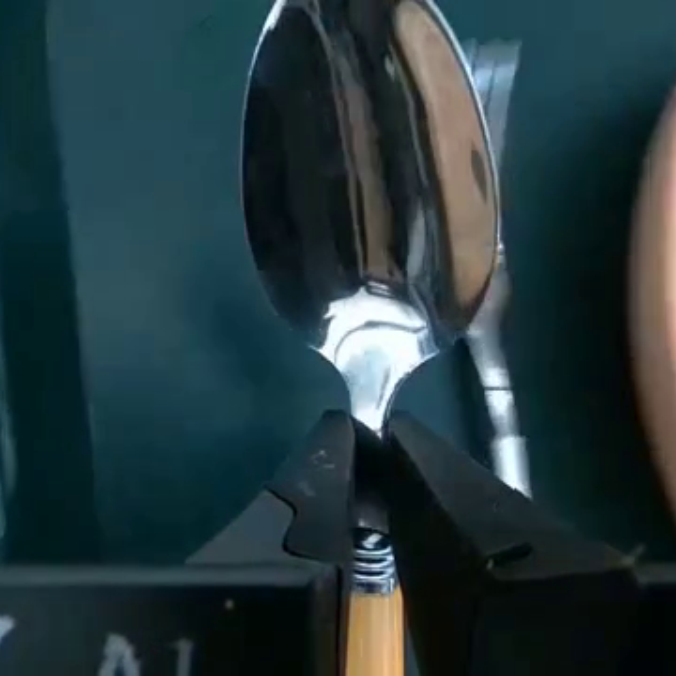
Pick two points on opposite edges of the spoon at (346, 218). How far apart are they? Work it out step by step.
True span ≈ 4.4 cm
Endpoints: (246, 218), (496, 218)
Span in pixels = 496 − 246 = 250 px
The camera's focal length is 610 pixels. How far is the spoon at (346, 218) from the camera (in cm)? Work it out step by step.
Depth = focal length × true span / span in pixels = 610 × 4.4 / 250 = 10.7 cm
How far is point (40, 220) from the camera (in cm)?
13.4
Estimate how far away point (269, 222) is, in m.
0.107
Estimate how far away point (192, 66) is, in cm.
14.9
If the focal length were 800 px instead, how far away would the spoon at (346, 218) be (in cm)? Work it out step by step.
Depth = focal length × true span / span in pixels = 800 × 4.4 / 250 = 14.1 cm
